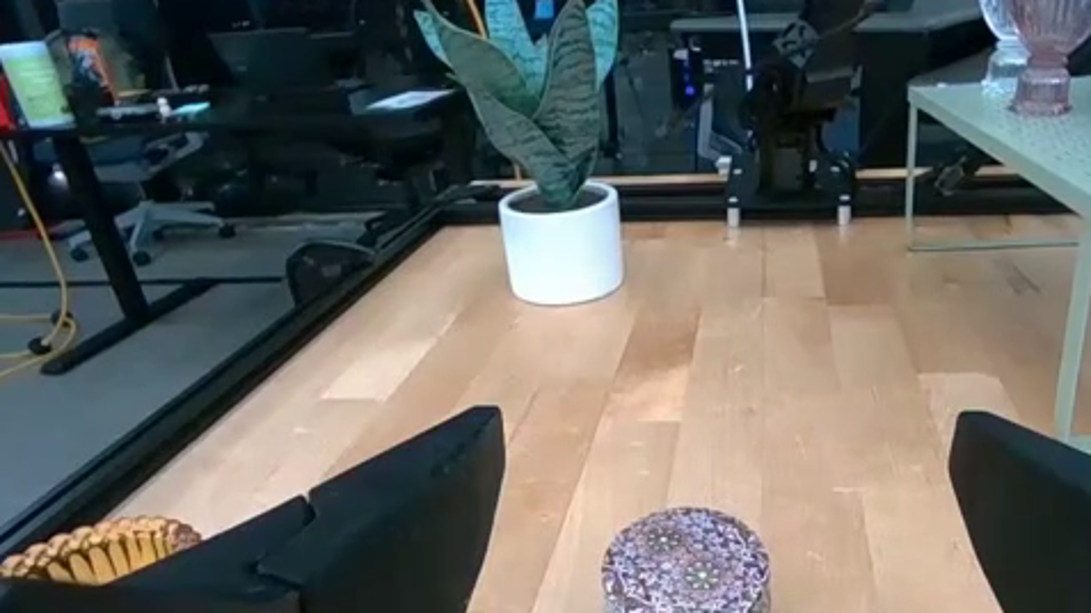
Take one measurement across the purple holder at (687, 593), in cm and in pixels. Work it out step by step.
Real size ≈ 6.0 cm
Edges: (604, 596), (769, 596)
Apparent size = 769 - 604 = 165 px
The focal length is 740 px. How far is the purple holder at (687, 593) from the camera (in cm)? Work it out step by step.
Distance from the camera = focal length × real size / apparent size = 740 × 6.0 / 165 = 26.9 cm
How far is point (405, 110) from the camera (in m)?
2.00
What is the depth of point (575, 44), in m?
0.50
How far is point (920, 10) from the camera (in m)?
1.22
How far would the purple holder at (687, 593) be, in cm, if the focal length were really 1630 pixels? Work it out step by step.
Distance from the camera = focal length × real size / apparent size = 1630 × 6.0 / 165 = 59.3 cm
